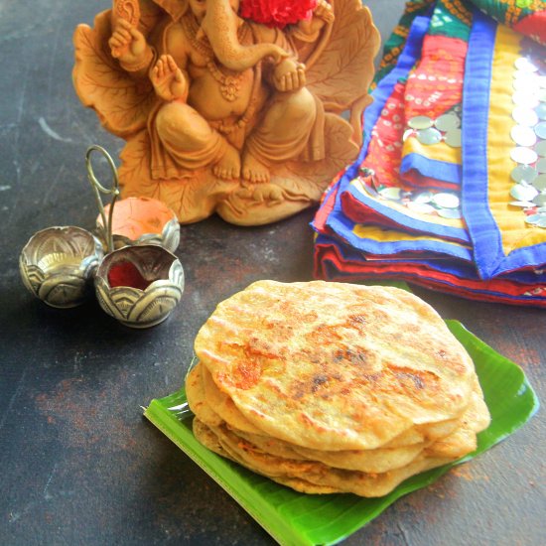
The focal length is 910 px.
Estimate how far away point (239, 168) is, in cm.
63.3
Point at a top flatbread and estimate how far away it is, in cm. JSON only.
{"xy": [336, 362], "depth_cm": 47.1}
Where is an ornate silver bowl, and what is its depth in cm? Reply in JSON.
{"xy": [139, 285], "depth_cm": 56.1}
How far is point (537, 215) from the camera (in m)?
0.594
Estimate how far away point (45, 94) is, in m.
0.775
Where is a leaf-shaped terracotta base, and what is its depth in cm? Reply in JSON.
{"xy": [240, 192], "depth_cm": 63.0}
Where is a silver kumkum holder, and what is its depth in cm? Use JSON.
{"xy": [110, 258], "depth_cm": 54.9}
